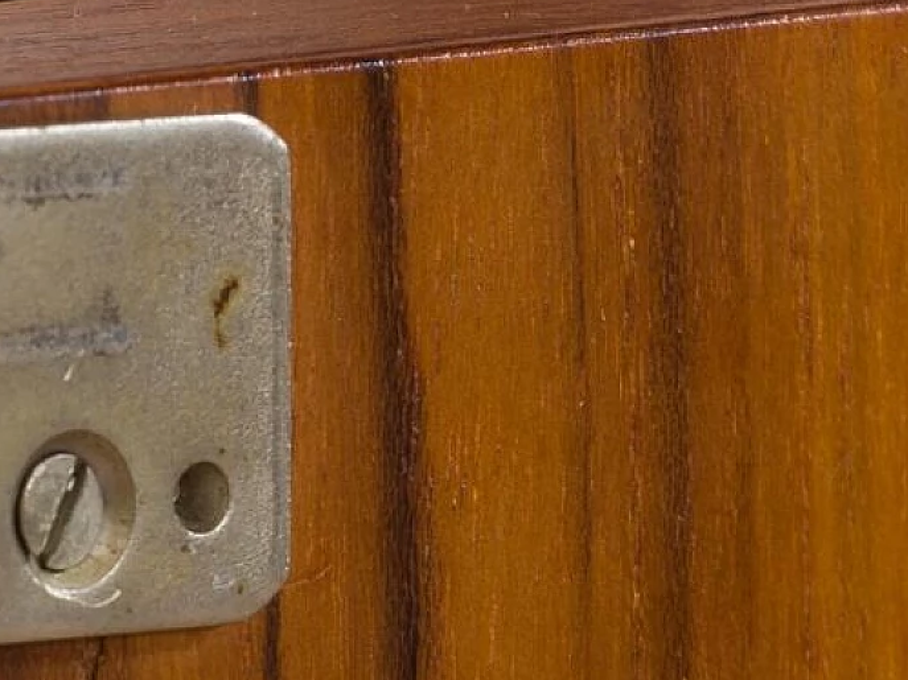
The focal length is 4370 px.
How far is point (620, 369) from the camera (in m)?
0.254
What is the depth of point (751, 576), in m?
0.260
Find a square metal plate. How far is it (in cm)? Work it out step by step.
Position in the image: (73, 374)
Opposite edges: (8, 638), (135, 120)
Size in the image = √((135 - 8)² + (638 - 120)²) = 533 px
True size ≈ 2.9 cm
Depth = focal length · true size / size in the image = 4370 · 2.9 / 533 = 23.8 cm
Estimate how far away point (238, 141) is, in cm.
24.0
